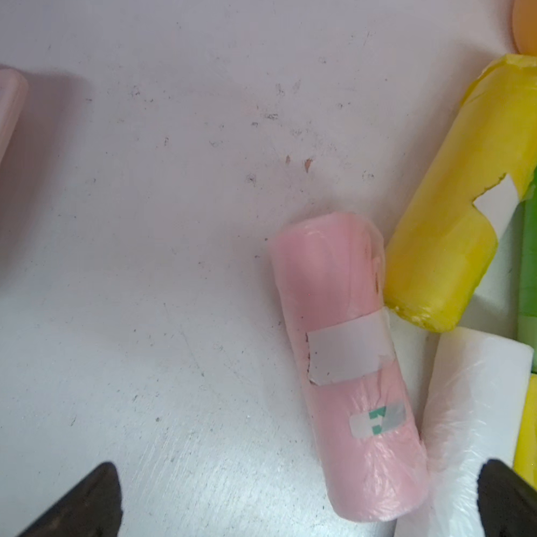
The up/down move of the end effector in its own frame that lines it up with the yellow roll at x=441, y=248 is 0.8 inches up.
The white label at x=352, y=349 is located 3.0 inches from the end effector's fingertips.
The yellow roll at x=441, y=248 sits 5.0 inches from the gripper's fingertips.
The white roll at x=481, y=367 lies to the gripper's right.
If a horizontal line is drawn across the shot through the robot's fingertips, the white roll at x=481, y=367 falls above it.
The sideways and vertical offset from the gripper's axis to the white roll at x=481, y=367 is 3.7 inches right and 1.2 inches down.
